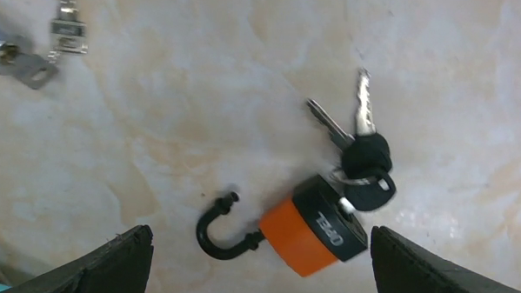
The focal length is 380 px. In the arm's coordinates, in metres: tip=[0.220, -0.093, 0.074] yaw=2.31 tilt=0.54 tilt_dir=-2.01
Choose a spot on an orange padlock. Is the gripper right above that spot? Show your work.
Orange padlock: at (312, 237)
Going straight down, the gripper lands at: (287, 182)
Offset right in the image ≈ 0.017 m
Offset up in the image ≈ -0.021 m
Image right, in the arm's axes = (cos(yaw), sin(yaw)) = (cos(2.31), sin(2.31)) = (-0.674, 0.739)
Image up, in the arm's axes = (-sin(yaw), cos(yaw)) = (-0.739, -0.674)
Move = offset right × image right + offset up × image up = 0.017 × (-0.674, 0.739) + (-0.021) × (-0.739, -0.674) = (0.004, 0.027) m
Target = tip + move = (0.220, -0.093) + (0.004, 0.027) = (0.224, -0.066) m
Distance to move = √(0.004² + 0.027²) = 0.027 m
Lined up (within 0.02 m)? 0.027 ≥ 0.02, so no
